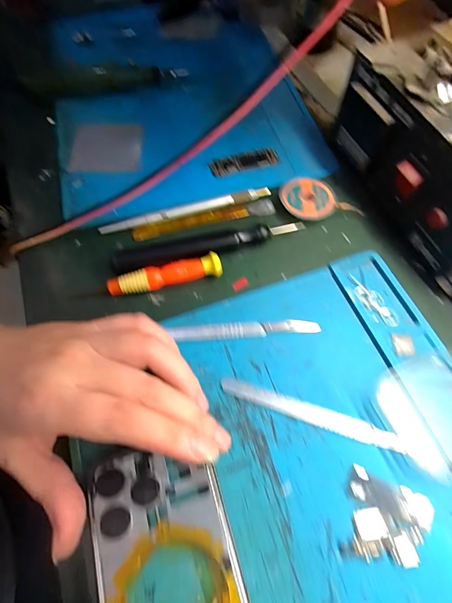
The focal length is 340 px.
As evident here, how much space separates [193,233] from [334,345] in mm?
137

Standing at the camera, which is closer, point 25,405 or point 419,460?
point 25,405

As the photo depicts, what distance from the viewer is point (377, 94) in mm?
237

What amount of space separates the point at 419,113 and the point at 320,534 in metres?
0.258

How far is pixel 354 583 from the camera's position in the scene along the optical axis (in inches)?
6.87

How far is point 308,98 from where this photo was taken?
355mm

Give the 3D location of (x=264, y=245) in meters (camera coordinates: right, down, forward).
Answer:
(0.031, -0.045, 0.273)

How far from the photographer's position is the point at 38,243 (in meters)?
0.273

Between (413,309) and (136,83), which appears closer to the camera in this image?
(413,309)

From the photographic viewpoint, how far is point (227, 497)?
19.3 cm

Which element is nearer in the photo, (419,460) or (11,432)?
(11,432)

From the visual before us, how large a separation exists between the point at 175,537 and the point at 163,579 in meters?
0.021

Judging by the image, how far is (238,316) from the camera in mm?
245

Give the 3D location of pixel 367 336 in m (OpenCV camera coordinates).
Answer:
(0.099, 0.024, 0.236)

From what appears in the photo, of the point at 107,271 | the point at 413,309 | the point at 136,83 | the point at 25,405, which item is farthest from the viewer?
the point at 136,83

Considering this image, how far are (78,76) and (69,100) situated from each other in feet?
0.265

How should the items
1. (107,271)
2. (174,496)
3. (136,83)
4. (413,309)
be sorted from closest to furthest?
(174,496) < (413,309) < (107,271) < (136,83)

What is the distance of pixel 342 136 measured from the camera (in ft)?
0.927

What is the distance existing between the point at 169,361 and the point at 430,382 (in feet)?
0.544

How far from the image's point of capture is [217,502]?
0.613 ft

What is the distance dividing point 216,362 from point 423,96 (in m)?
0.215

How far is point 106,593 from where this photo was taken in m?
0.167

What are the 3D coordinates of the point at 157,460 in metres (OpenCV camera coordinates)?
(-0.040, 0.093, 0.197)
